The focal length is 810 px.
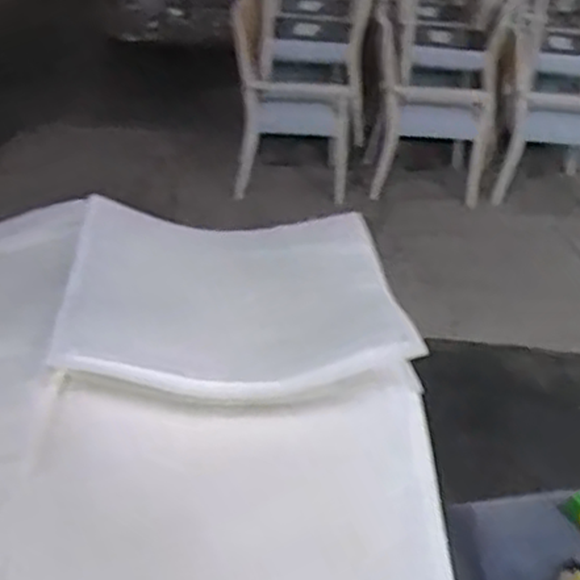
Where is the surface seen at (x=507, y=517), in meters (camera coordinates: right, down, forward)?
(0.366, 0.383, 1.375)

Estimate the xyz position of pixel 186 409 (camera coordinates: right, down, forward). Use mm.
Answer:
(-161, 185, 1269)

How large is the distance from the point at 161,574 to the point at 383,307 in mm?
576

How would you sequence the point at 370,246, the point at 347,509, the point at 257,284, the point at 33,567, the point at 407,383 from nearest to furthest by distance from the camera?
the point at 33,567
the point at 347,509
the point at 407,383
the point at 257,284
the point at 370,246

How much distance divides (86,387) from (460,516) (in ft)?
2.179

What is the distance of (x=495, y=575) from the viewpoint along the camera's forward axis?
4.300 ft

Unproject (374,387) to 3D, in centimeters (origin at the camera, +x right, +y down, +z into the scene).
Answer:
(13.5, 15.6, 130.7)

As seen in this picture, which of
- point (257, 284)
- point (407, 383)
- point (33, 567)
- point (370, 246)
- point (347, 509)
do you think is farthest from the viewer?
point (370, 246)

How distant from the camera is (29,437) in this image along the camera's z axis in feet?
3.803

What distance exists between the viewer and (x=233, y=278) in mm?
1520

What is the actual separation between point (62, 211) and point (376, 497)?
2.930 ft

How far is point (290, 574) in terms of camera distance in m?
1.077

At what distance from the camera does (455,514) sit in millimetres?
1403

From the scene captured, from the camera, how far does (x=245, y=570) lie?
107.7 cm

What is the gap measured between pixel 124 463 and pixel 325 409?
12.69 inches

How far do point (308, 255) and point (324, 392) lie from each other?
364 mm

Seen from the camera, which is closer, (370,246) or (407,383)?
(407,383)

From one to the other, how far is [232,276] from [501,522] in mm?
640

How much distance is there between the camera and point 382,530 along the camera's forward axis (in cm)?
113.3

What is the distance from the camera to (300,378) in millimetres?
1314

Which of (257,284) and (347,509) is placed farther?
(257,284)

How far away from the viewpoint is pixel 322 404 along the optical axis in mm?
1301

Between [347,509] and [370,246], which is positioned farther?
[370,246]
